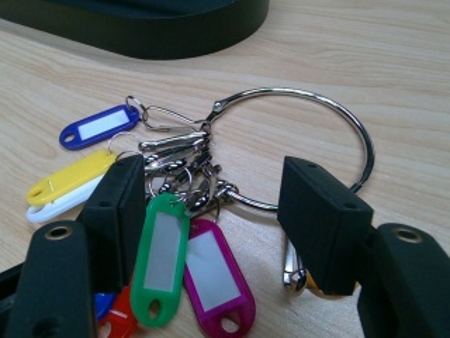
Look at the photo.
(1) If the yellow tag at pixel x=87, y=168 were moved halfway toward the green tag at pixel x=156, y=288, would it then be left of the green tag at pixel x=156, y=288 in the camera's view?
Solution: yes
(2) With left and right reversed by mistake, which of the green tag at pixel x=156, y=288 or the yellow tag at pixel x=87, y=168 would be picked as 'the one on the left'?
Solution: the green tag
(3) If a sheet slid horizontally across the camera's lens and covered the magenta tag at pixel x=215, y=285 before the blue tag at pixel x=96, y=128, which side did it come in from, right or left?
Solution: right
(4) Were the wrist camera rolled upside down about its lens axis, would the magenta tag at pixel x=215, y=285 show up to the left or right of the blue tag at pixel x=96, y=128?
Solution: left
